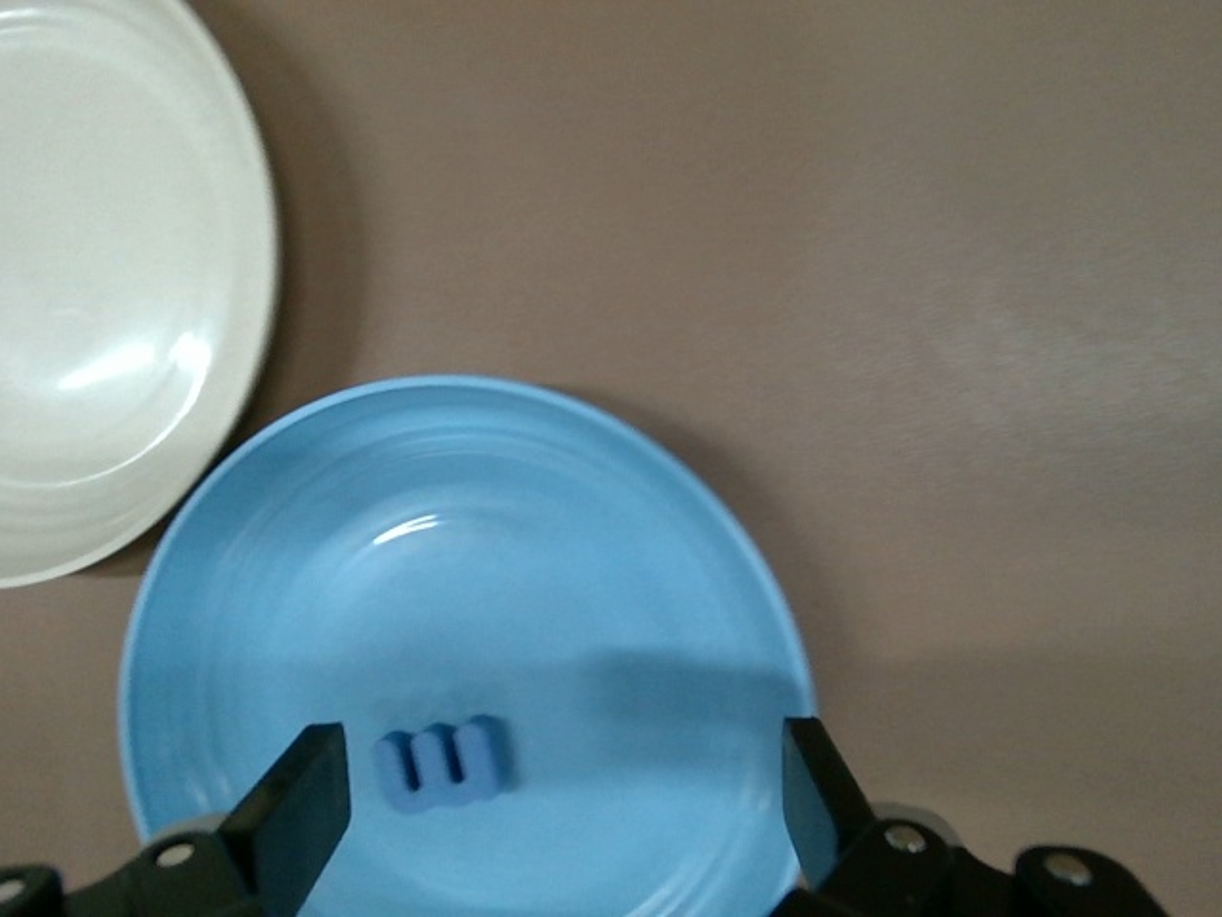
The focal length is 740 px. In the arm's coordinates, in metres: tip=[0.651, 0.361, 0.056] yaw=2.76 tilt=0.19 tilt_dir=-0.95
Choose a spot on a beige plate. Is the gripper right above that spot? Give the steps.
Beige plate: at (96, 287)
Going straight down, the gripper lands at: (604, 663)
Gap right in the picture ≈ -0.165 m
Gap up in the picture ≈ 0.116 m
Picture right, in the arm's axes = (cos(yaw), sin(yaw)) = (cos(2.76), sin(2.76)) = (-0.928, 0.372)
Picture up, in the arm's axes = (-sin(yaw), cos(yaw)) = (-0.372, -0.928)
Move = gap right × picture right + gap up × picture up = -0.165 × (-0.928, 0.372) + 0.116 × (-0.372, -0.928) = (0.110, -0.169) m
Goal = tip + move = (0.651, 0.361) + (0.110, -0.169) = (0.761, 0.192) m
Distance to move = √(0.110² + (-0.169)²) = 0.202 m
Lined up (within 0.02 m)? 0.202 ≥ 0.02, so no
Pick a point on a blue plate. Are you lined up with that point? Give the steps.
Blue plate: at (480, 554)
Going straight down, the gripper lands at: (604, 663)
Gap right in the picture ≈ -0.037 m
Gap up in the picture ≈ 0.031 m
Picture right, in the arm's axes = (cos(yaw), sin(yaw)) = (cos(2.76), sin(2.76)) = (-0.928, 0.372)
Picture up, in the arm's axes = (-sin(yaw), cos(yaw)) = (-0.372, -0.928)
Move = gap right × picture right + gap up × picture up = -0.037 × (-0.928, 0.372) + 0.031 × (-0.372, -0.928) = (0.023, -0.043) m
Goal = tip + move = (0.651, 0.361) + (0.023, -0.043) = (0.674, 0.318) m
Distance to move = √(0.023² + (-0.043)²) = 0.049 m
Lined up (within 0.02 m)? 0.049 ≥ 0.02, so no
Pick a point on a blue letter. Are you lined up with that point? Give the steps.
Blue letter: at (443, 759)
Going straight down, the gripper lands at: (604, 663)
Gap right in the picture ≈ -0.048 m
Gap up in the picture ≈ -0.029 m
Picture right, in the arm's axes = (cos(yaw), sin(yaw)) = (cos(2.76), sin(2.76)) = (-0.928, 0.372)
Picture up, in the arm's axes = (-sin(yaw), cos(yaw)) = (-0.372, -0.928)
Move = gap right × picture right + gap up × picture up = -0.048 × (-0.928, 0.372) + (-0.029) × (-0.372, -0.928) = (0.055, 0.009) m
Goal = tip + move = (0.651, 0.361) + (0.055, 0.009) = (0.706, 0.370) m
Distance to move = √(0.055² + 0.009²) = 0.056 m
Lined up (within 0.02 m)? 0.056 ≥ 0.02, so no
